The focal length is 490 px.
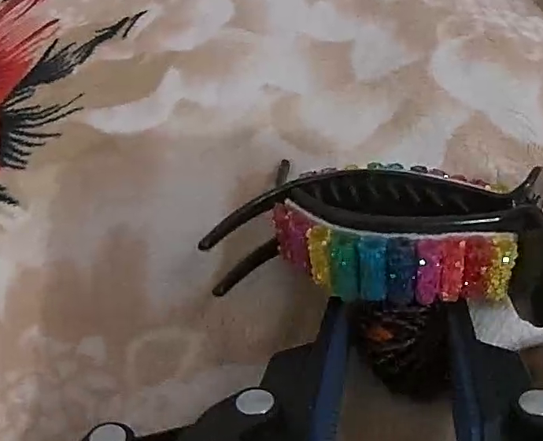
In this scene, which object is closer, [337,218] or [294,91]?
[337,218]

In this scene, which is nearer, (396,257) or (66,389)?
(396,257)

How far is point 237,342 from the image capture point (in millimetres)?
125

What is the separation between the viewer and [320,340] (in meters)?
0.101

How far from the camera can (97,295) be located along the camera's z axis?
137mm

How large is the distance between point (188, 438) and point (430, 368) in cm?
6.1

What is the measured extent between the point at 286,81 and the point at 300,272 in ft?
0.258

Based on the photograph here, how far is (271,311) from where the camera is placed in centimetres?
12.9

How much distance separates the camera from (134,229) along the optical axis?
0.148 m

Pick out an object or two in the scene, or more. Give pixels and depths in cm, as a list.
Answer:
- floral blanket [159,69]: 19.2 cm

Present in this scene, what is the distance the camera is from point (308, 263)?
4.48 inches

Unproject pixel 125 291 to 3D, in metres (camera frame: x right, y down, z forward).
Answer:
(-0.043, 0.020, 0.136)

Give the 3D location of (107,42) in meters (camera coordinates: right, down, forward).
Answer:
(-0.081, -0.080, 0.210)

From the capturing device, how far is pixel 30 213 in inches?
6.16

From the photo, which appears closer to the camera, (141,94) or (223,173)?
(223,173)

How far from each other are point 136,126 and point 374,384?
12.1 centimetres

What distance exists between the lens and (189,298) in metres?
0.134

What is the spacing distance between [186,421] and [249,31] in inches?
6.11
